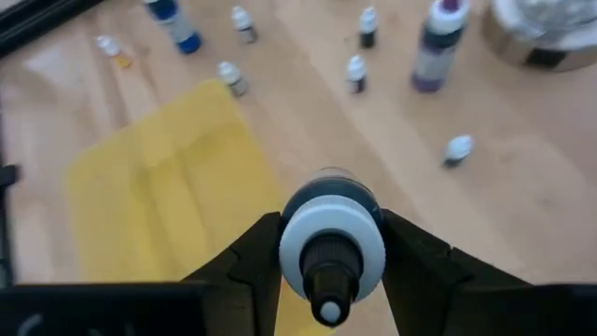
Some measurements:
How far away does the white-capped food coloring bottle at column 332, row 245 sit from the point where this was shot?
76 mm

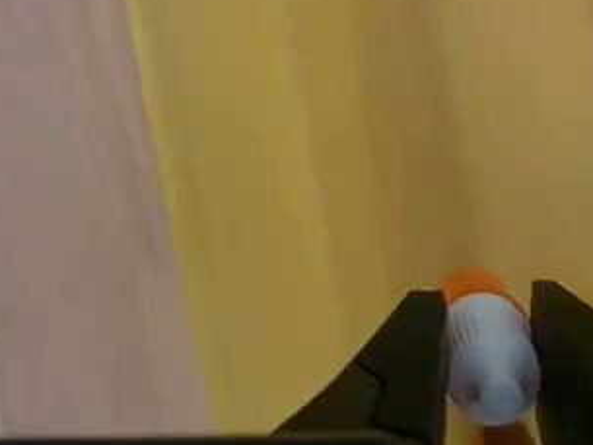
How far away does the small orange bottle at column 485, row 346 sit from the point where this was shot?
87 mm

